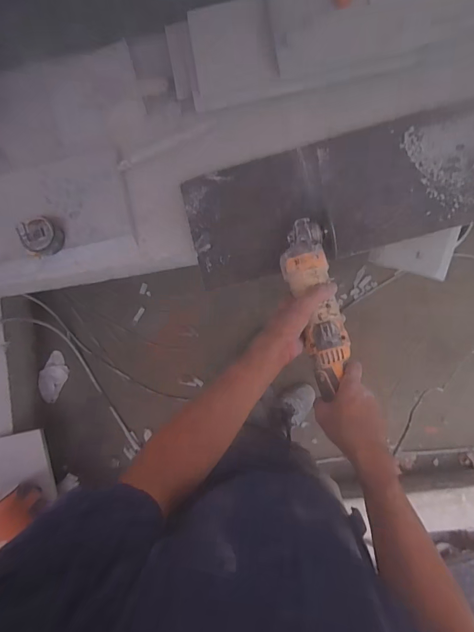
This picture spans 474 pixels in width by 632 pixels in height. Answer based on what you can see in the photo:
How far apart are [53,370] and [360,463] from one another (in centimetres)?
143.0

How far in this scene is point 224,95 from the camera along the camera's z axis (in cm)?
70.2

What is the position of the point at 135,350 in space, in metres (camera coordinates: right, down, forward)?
(-0.423, 0.145, 1.558)

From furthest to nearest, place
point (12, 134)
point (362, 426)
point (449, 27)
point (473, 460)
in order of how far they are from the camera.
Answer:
point (473, 460) → point (12, 134) → point (449, 27) → point (362, 426)

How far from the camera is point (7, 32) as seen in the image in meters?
0.673

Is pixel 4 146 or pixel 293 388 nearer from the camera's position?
pixel 4 146

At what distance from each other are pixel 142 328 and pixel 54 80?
3.187 feet

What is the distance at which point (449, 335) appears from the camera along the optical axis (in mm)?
1400

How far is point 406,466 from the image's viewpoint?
138.6 cm

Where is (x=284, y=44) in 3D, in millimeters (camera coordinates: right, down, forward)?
(81, -463, 637)

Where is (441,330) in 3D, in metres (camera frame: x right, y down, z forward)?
(0.771, 0.053, 1.408)

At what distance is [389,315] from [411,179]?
86.1cm

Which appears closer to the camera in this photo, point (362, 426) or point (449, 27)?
point (362, 426)

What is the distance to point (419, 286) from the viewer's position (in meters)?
1.406

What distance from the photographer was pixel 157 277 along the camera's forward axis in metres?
1.541

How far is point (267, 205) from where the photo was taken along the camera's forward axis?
67.9 centimetres

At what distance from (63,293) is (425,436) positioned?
1.485m

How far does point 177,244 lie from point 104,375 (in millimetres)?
959

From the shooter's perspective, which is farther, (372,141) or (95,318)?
(95,318)

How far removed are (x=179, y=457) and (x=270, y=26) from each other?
28.16 inches

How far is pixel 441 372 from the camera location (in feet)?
4.631

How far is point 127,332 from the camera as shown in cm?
153.8

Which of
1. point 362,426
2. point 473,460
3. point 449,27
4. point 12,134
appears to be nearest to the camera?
point 362,426
